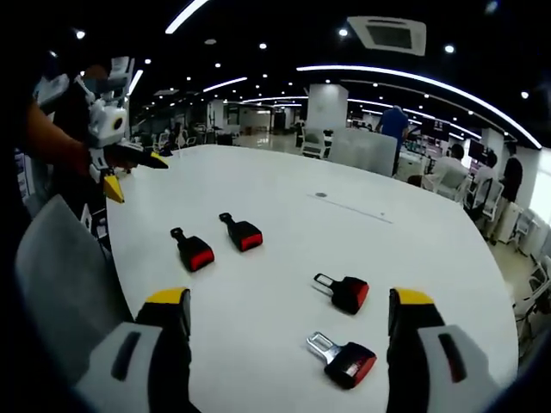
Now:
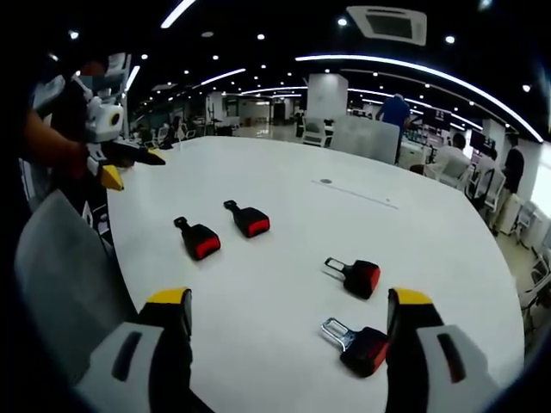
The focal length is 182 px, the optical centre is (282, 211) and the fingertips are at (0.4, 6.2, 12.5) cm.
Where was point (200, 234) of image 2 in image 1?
[195, 246]
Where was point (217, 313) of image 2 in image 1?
[210, 324]
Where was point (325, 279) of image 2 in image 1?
[313, 294]
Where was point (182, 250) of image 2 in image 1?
[178, 261]
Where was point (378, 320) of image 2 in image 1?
[363, 335]
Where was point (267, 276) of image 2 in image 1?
[258, 290]
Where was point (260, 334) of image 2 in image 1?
[249, 345]
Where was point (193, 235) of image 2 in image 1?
[188, 247]
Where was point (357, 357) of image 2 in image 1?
[340, 370]
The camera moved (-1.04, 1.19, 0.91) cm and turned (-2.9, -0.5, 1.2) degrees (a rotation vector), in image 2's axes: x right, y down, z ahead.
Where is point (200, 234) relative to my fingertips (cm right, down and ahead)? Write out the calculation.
In image 1: (195, 246)
Lens distortion: small
Corrected for the turn = (195, 246) rotated by (2.9, 0.5, -1.2) degrees = (198, 238)
Disparity in y = 238 - 234 = 4 px, too small to triangulate
Estimated depth ≈ 28.0 cm
Right of the camera ≈ -13.7 cm
Down from the camera ≈ 3.9 cm
Offset = (right, down, depth) - fingertips = (-13.7, 3.9, 28.0) - (0.4, 6.2, 12.5) = (-14.1, -2.3, 15.5) cm
Would closing now pinch that exact spot? no
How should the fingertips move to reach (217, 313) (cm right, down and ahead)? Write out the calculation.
In image 1: (210, 324)
Lens distortion: too large to triangulate
Estimated depth ≈ 19.2 cm
Right of the camera ≈ -8.2 cm
Down from the camera ≈ 12.9 cm
Offset = (right, down, depth) - fingertips = (-8.2, 12.9, 19.2) - (0.4, 6.2, 12.5) = (-8.6, 6.7, 6.7) cm
Would closing now pinch that exact spot? no
